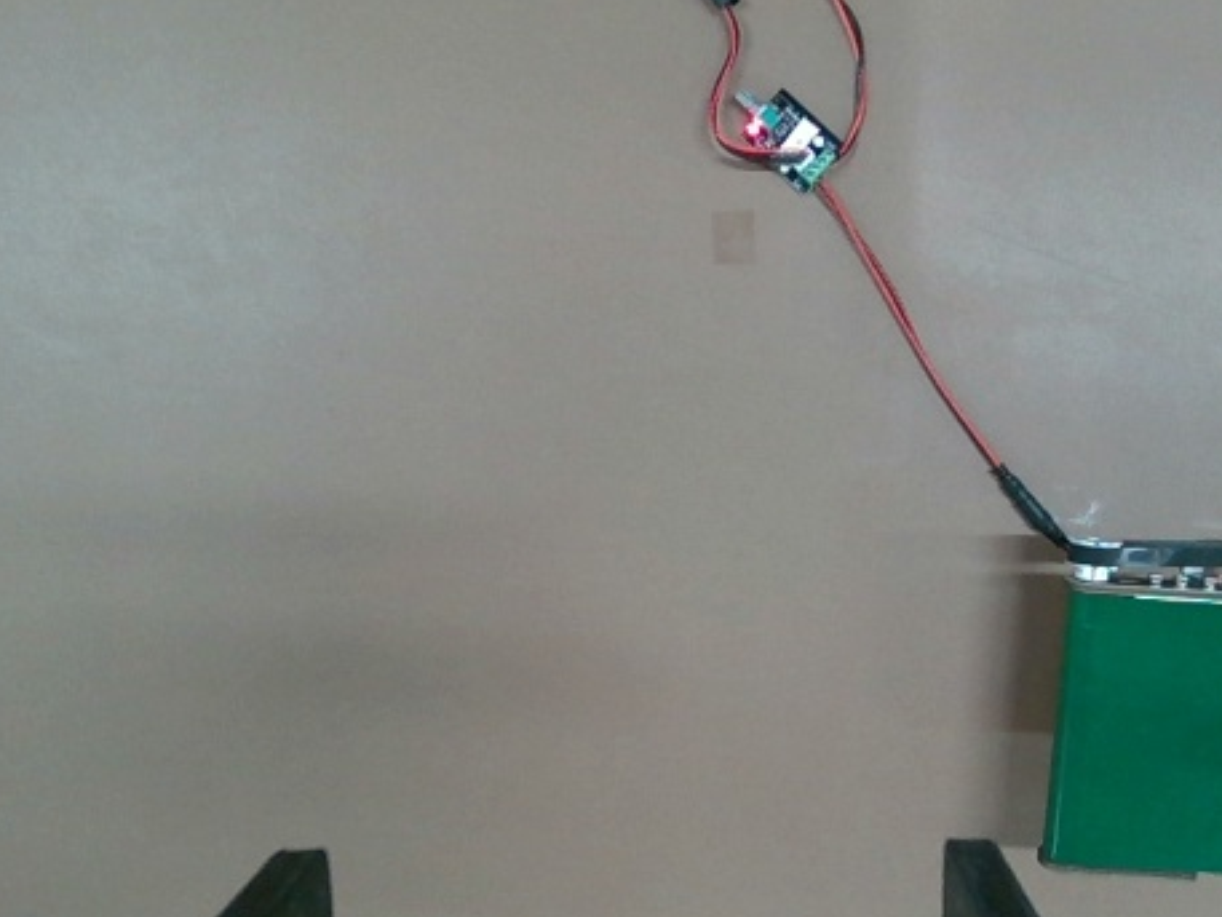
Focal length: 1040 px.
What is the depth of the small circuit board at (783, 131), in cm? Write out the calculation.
Real size ≈ 5.3 cm
Edge pixels: (756, 104), (824, 172)
Size in the image = sqrt((824 - 756)^2 + (172 - 104)^2) = 96 px
Distance = focal length * real size / size in the image = 1040 * 5.3 / 96 = 57.4 cm
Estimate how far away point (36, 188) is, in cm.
58.7
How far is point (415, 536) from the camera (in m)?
0.607
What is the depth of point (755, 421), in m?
0.598
